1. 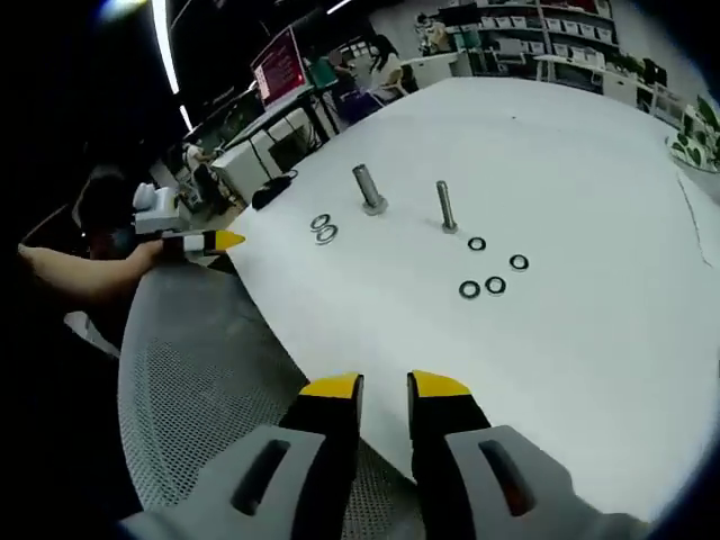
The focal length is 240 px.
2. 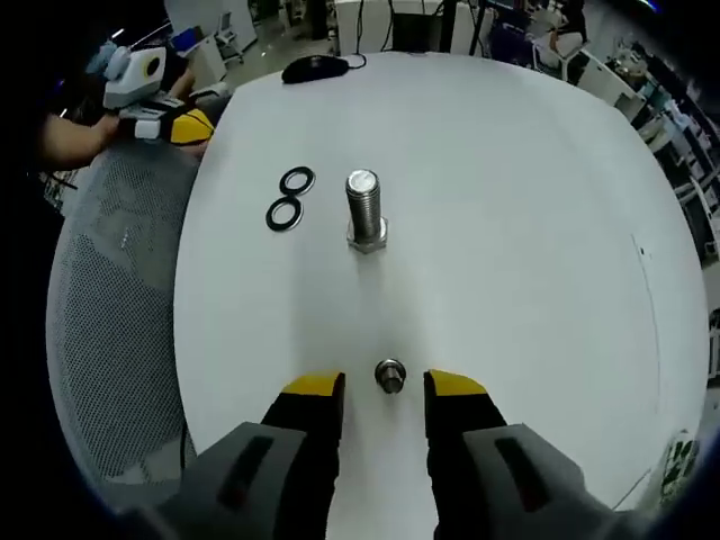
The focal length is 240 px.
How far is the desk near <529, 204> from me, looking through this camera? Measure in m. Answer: Depth: 0.197 metres.
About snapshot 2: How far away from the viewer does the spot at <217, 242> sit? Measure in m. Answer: About 0.195 metres.
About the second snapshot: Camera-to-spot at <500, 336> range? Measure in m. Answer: Somewhere near 0.160 metres.
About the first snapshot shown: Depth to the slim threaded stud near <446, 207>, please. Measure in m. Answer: Maybe 0.221 metres.
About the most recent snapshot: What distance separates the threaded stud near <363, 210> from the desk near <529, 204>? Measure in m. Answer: Looks like 0.176 metres.
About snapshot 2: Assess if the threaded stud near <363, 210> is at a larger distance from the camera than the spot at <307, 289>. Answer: No.
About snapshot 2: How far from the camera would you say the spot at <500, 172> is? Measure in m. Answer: About 0.210 metres from the camera.
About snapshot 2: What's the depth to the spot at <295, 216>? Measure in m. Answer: Roughly 0.197 metres.
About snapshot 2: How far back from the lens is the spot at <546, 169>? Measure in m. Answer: I'd say 0.214 metres.
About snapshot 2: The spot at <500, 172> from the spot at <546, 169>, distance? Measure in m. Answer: I'd say 0.080 metres.
